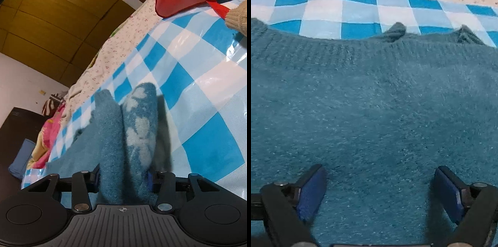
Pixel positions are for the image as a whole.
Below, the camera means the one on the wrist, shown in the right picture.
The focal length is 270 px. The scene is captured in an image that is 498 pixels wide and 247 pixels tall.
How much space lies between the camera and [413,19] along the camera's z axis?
0.37 meters

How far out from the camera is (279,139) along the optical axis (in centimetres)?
16.7

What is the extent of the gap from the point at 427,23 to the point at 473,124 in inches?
9.35

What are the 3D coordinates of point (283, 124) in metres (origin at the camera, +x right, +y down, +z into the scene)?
(-0.063, 0.001, 0.177)

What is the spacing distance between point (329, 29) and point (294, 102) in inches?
6.89

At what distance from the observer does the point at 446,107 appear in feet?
0.61

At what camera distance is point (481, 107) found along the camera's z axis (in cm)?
19.2

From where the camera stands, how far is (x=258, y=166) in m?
0.15

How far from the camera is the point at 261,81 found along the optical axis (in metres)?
0.21

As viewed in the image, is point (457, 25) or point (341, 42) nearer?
point (341, 42)

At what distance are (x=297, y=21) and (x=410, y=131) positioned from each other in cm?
25.1

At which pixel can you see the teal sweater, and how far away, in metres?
[379,104], 0.192 metres

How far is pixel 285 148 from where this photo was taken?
0.535 ft

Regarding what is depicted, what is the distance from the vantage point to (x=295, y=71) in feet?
0.74

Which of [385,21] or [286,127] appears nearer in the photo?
[286,127]

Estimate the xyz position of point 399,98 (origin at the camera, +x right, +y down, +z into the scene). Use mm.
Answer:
(18, -19, 197)

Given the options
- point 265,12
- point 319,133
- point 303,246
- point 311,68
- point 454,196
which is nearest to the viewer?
point 303,246

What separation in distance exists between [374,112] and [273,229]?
0.412ft
